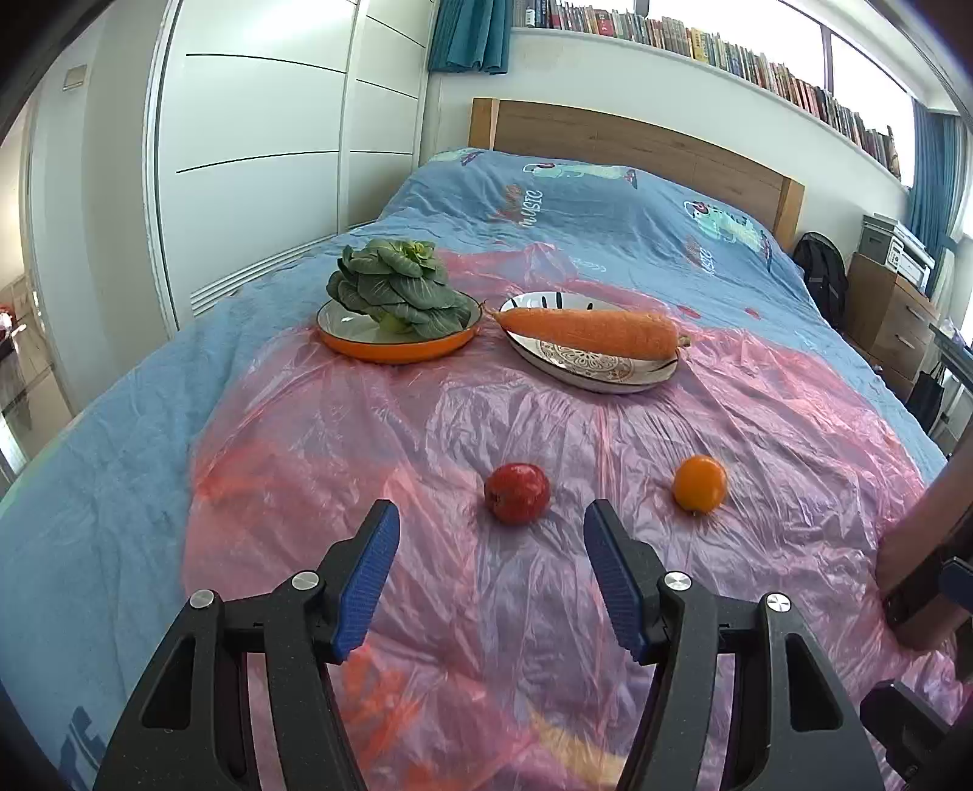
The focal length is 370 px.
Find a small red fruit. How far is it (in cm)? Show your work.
Pixel: (518, 490)
Endpoints: (484, 494), (549, 494)
Size in the image = 549 − 484 = 65 px
Real size ≈ 3.5 cm
Depth = focal length × real size / size in the image = 370 × 3.5 / 65 = 19.9 cm
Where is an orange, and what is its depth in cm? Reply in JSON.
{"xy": [700, 476], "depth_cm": 20.7}
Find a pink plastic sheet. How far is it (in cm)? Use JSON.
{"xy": [491, 674], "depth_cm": 12.9}
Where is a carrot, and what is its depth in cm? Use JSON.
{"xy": [623, 333], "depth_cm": 33.2}
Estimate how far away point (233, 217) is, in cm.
66.7
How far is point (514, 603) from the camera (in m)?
0.158
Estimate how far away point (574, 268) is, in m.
0.499
